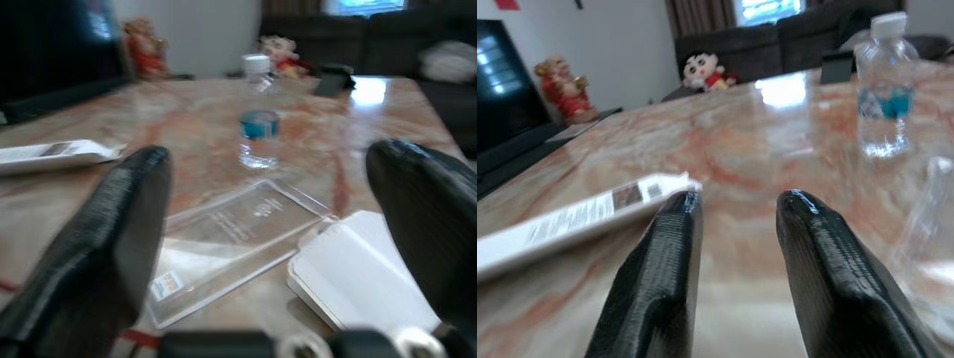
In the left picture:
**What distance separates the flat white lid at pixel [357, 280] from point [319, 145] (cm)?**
approx. 27 cm

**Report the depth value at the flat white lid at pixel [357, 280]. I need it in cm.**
approx. 20 cm

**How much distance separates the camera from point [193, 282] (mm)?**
approx. 228 mm

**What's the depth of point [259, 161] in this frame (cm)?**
approx. 38 cm

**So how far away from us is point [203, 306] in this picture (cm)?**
approx. 21 cm

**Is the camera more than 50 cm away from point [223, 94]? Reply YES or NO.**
YES

